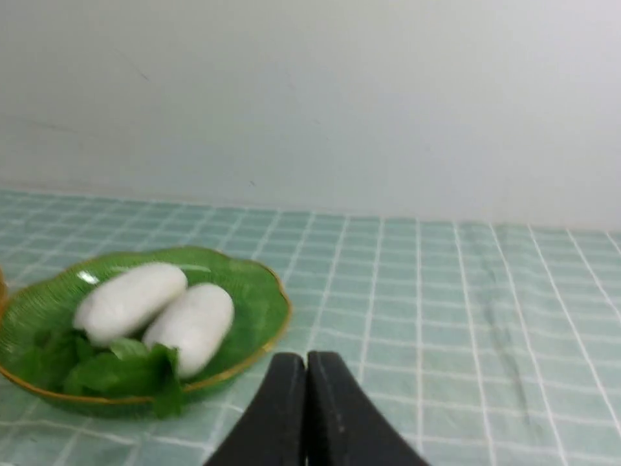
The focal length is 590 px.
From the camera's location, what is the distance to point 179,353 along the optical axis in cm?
41.8

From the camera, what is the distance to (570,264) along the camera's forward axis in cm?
67.0

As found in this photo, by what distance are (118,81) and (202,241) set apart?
0.255 meters

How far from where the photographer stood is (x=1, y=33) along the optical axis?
78.2cm

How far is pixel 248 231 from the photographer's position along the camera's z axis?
0.754 m

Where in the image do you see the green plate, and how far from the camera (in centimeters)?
(262, 285), 55.2 centimeters

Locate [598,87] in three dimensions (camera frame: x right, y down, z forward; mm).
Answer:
(326, -164, 684)

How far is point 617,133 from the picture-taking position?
2.312 ft

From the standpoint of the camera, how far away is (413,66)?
0.708 m

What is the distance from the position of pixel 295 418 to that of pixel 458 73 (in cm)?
67.4

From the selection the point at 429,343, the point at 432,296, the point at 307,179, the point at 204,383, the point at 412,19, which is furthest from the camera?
the point at 307,179

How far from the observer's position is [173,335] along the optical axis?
430mm

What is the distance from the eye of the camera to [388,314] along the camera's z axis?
567 millimetres

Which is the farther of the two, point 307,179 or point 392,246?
point 307,179

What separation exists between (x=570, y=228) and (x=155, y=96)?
0.569m

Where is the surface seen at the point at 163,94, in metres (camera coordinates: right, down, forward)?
(-0.196, -0.185, 0.782)

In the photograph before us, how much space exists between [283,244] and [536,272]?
11.34 inches

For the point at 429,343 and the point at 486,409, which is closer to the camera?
the point at 486,409
